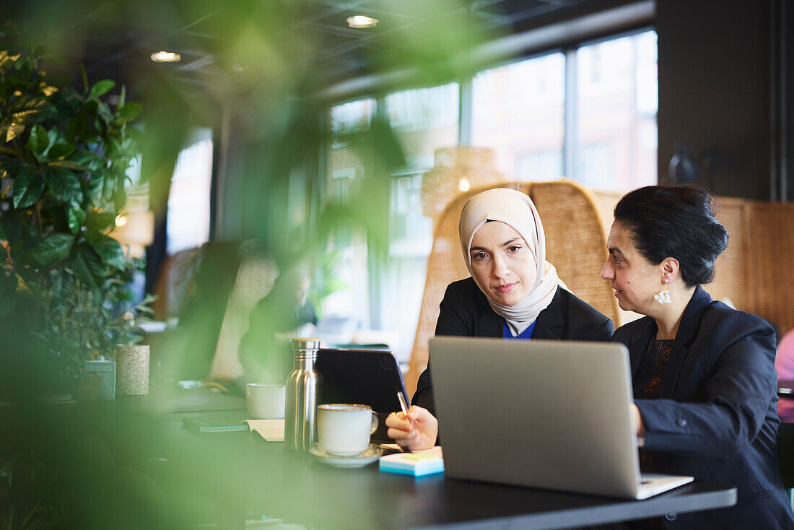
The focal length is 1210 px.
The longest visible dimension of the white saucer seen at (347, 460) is 0.14m.
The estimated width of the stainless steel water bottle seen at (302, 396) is 0.06m.
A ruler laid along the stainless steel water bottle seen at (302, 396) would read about 0.22m.
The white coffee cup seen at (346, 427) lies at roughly 2.32m from the camera.
